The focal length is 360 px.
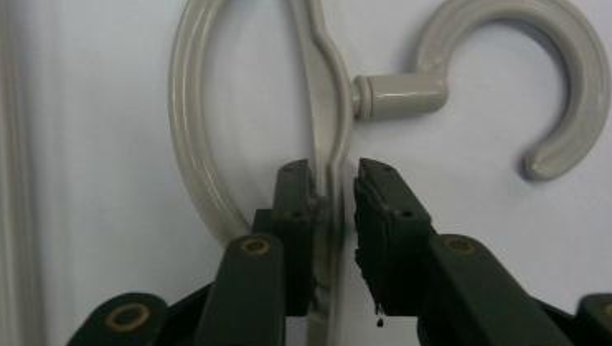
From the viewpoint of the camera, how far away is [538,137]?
119 mm

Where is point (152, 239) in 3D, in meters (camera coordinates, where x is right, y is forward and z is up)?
(-0.041, 0.095, -0.018)

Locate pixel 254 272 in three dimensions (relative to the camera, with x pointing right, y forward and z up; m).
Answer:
(-0.009, 0.062, -0.017)

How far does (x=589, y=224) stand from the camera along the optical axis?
0.386ft

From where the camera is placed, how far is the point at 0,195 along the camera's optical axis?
0.315 feet

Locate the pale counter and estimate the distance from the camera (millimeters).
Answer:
(94,96), 109 millimeters

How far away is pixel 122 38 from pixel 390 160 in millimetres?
89

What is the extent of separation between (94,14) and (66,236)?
0.228 feet

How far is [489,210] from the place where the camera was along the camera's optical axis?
0.12m

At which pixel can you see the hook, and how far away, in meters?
(589,73), 0.117 meters

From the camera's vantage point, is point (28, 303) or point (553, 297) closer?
point (28, 303)

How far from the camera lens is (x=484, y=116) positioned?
118mm

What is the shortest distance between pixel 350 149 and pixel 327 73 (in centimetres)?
2.1

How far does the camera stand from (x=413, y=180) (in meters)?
0.11

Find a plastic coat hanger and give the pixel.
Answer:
(322,78)

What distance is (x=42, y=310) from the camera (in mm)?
93

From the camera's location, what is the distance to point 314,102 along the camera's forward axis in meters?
0.09

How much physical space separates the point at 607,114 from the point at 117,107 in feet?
0.52

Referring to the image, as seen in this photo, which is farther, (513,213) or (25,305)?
(513,213)
